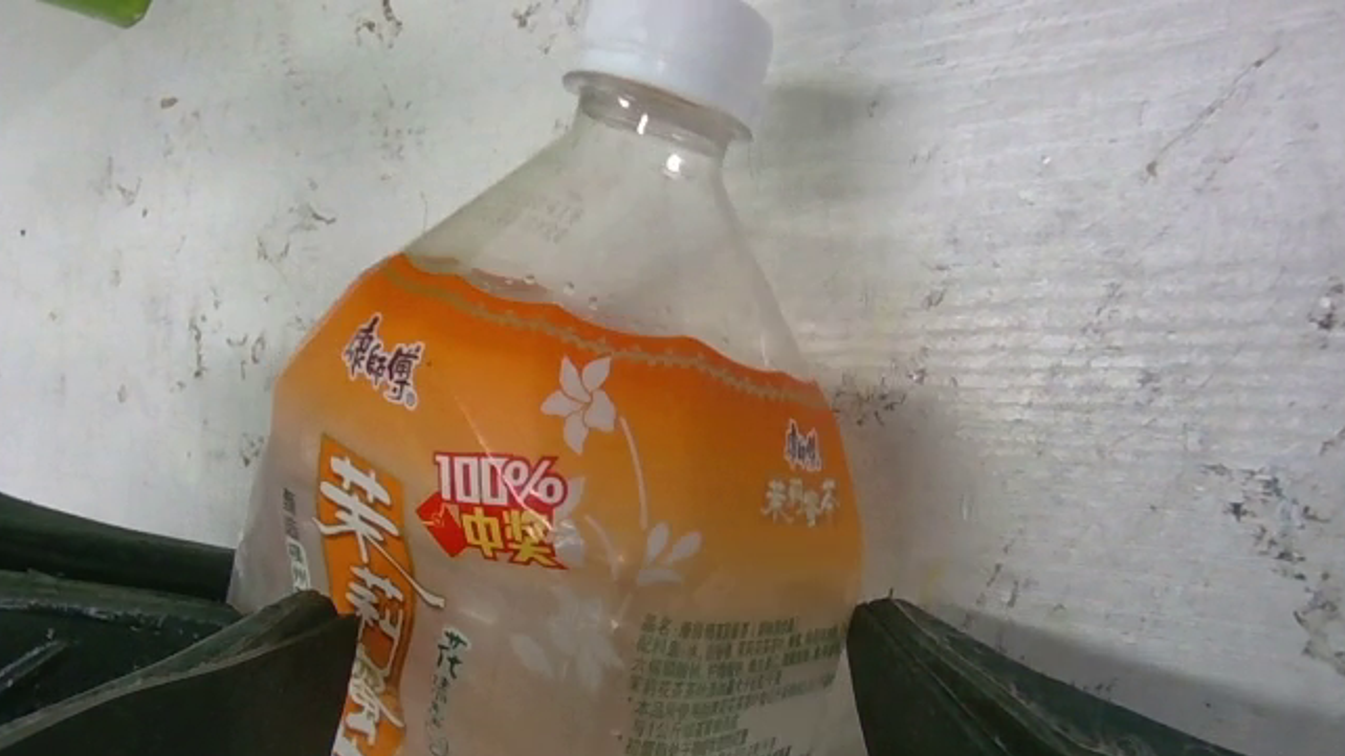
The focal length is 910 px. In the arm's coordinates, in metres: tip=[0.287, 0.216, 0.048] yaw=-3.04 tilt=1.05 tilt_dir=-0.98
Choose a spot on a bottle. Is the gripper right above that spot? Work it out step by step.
Bottle: at (552, 491)
Going straight down, the gripper lands at: (597, 612)
Offset right in the image ≈ 0.018 m, ignoring height (the point only appears left of the landing spot because of the viewpoint)
Offset up in the image ≈ 0.020 m
Image right, in the arm's axes = (cos(yaw), sin(yaw)) = (cos(-3.04), sin(-3.04)) = (-0.995, -0.101)
Image up, in the arm's axes = (-sin(yaw), cos(yaw)) = (0.101, -0.995)
Move = offset right × image right + offset up × image up = 0.018 × (-0.995, -0.101) + 0.020 × (0.101, -0.995) = (-0.016, -0.022) m
Target = tip + move = (0.287, 0.216) + (-0.016, -0.022) = (0.271, 0.194) m
Distance to move = √((-0.016)² + (-0.022)²) = 0.027 m
Lined up (within 0.02 m)? 0.027 ≥ 0.02, so no
